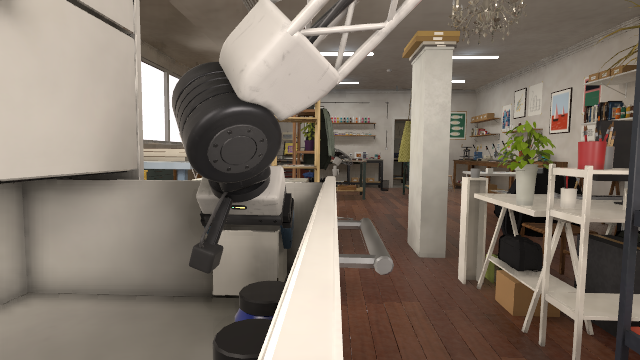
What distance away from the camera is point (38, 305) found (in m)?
0.52

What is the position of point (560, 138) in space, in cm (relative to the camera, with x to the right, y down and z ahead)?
(447.9, -77.3, 672.8)

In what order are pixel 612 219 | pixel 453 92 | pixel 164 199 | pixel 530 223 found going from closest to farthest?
1. pixel 164 199
2. pixel 612 219
3. pixel 530 223
4. pixel 453 92

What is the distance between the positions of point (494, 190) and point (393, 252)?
18.290 ft

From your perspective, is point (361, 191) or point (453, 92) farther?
point (453, 92)

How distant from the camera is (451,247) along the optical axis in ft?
13.32

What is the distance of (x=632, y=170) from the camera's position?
4.306 feet

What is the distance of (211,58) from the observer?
7.41 meters

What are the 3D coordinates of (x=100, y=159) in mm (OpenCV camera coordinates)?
(-279, -26, 460)

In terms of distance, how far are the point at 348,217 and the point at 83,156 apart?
18.187ft

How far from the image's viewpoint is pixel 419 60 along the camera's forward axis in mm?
3764

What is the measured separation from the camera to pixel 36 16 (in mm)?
359

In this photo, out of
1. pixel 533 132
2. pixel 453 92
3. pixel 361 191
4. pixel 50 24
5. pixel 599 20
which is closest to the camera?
pixel 50 24

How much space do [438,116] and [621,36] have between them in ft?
13.18

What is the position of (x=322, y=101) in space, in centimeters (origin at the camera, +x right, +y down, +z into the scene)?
(7.6, -237.6, 1093.4)

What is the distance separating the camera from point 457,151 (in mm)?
10885

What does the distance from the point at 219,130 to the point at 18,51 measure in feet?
0.70

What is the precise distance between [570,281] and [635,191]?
2.10 metres

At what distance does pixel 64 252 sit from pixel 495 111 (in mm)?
10391

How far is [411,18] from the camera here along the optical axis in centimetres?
510.2

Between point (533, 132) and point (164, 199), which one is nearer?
point (164, 199)

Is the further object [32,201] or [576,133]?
[576,133]

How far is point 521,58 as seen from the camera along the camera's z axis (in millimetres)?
7159
